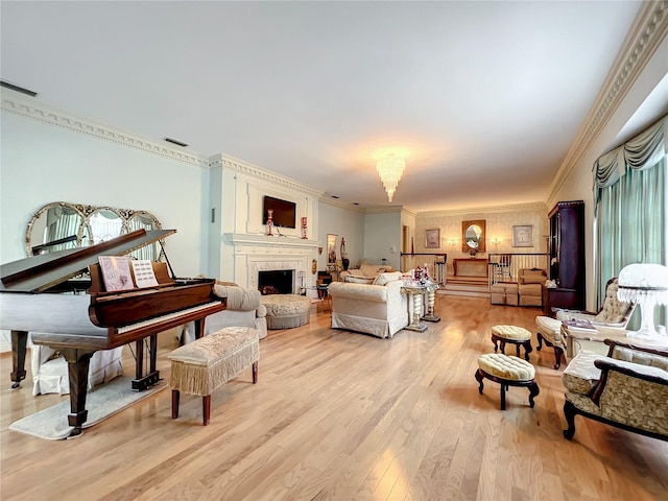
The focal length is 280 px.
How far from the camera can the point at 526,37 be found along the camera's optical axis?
214cm

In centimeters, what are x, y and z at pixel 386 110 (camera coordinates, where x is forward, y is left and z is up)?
(327, -62, 166)

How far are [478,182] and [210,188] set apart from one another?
5.91 meters

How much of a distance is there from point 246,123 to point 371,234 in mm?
7224

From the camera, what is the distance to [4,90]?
306 cm

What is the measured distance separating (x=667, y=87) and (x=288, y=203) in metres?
5.65

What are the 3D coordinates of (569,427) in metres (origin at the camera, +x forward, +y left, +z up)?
(1.87, -1.59, -1.20)

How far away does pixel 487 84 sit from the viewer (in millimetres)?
2762

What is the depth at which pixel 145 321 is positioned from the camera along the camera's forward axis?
2027 mm

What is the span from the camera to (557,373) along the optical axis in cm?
300

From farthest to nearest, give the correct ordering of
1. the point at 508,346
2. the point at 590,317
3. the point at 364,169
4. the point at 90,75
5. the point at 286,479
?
the point at 364,169, the point at 508,346, the point at 590,317, the point at 90,75, the point at 286,479

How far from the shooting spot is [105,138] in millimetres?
3939

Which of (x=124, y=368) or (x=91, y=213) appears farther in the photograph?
(x=91, y=213)

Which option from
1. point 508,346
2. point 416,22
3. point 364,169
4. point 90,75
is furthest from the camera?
point 364,169

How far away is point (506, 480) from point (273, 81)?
11.7ft

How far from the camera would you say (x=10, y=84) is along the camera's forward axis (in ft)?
9.50

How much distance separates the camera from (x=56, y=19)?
2.07 metres

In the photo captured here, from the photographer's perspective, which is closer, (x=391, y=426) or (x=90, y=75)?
(x=391, y=426)

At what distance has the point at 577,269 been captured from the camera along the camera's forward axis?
13.3 feet

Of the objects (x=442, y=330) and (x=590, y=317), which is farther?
(x=442, y=330)

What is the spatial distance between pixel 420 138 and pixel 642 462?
3811mm

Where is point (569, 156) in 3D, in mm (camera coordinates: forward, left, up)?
(4684, -3990, 1601)

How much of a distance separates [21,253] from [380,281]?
460cm
